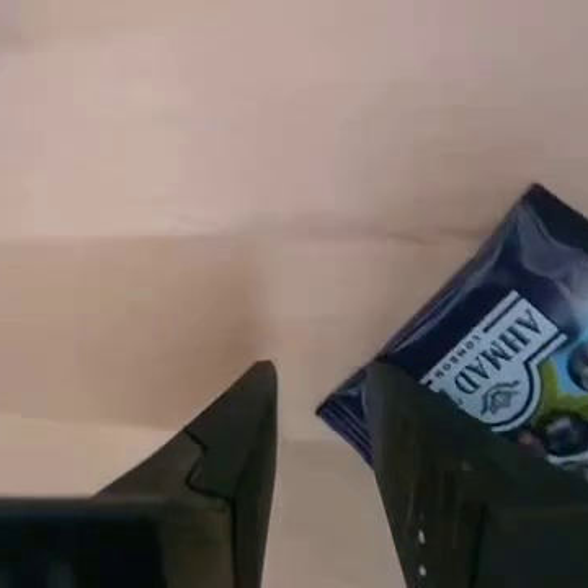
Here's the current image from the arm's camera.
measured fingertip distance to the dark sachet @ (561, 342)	43 millimetres
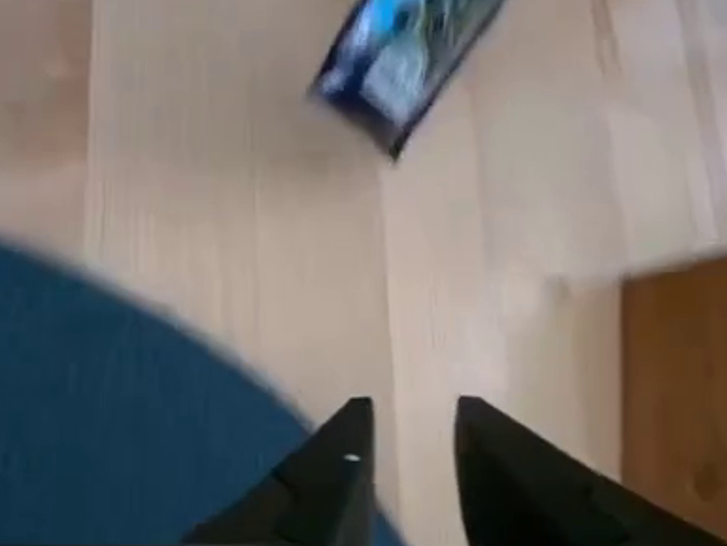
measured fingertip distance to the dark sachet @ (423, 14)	107 millimetres
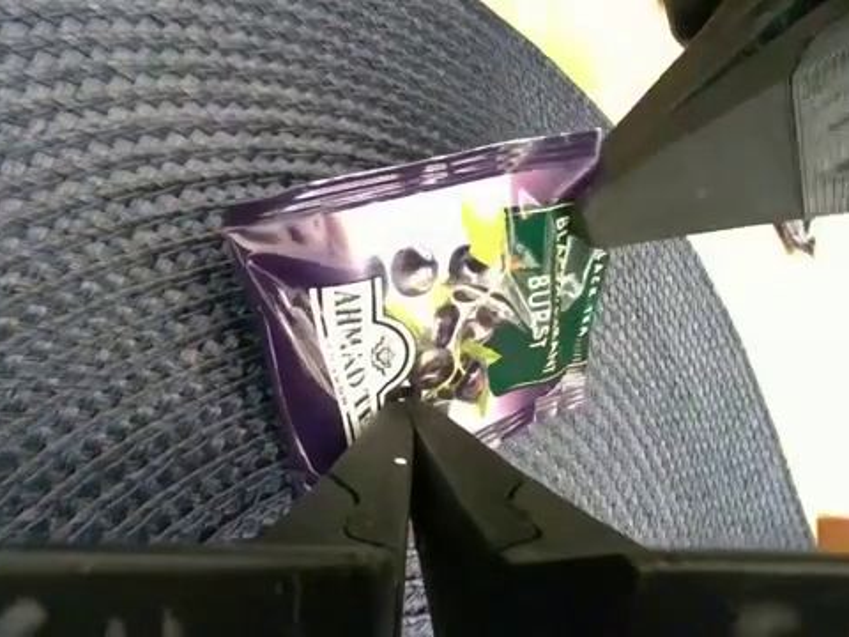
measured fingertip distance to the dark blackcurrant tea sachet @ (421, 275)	29 millimetres
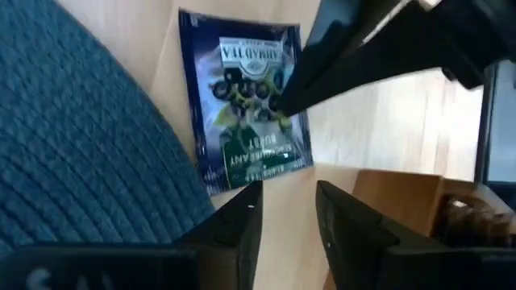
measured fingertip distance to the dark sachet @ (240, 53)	68 millimetres
